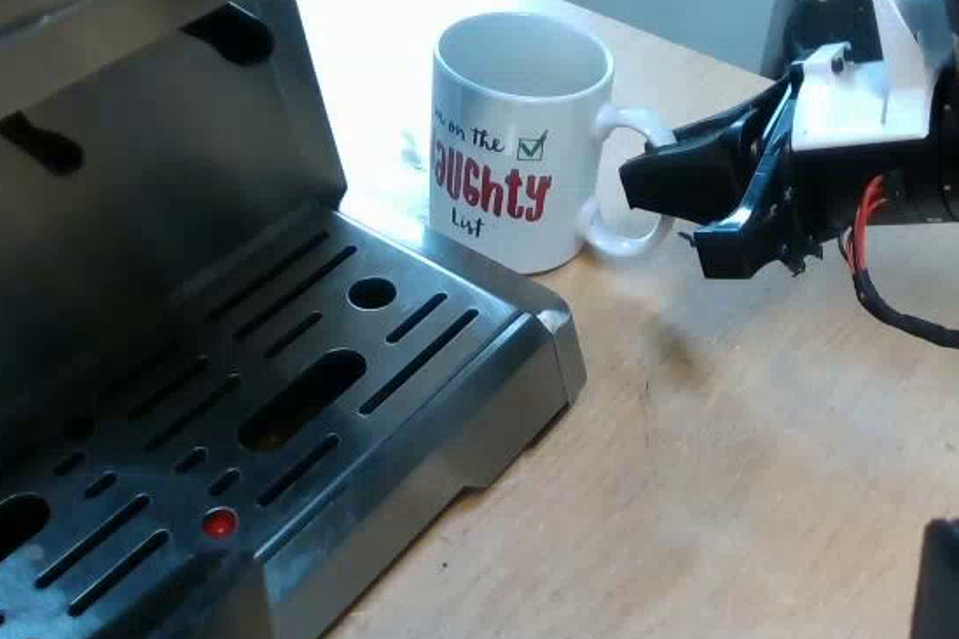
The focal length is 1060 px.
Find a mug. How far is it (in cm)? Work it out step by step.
Position in the image: (510, 142)
Edge pixels: (549, 14), (549, 271)
Apparent size = 271 − 14 = 257 px
Physical size ≈ 11.6 cm
Depth = focal length × physical size ÷ apparent size = 1060 × 11.6 ÷ 257 = 47.8 cm
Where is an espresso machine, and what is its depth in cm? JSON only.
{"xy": [145, 177], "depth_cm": 36.7}
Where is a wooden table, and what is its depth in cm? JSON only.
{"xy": [739, 508], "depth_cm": 42.4}
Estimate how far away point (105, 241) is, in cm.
36.5
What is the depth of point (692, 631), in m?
0.385
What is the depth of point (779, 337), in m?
0.492
